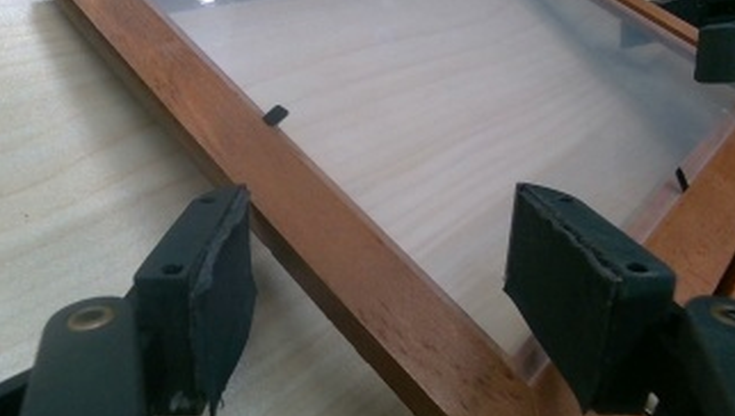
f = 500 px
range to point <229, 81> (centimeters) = 12.7
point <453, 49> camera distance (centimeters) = 22.4
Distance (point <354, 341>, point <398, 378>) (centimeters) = 1.0
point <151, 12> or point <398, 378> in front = point <398, 378>
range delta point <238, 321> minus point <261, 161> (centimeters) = -2.3
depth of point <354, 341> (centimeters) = 9.4
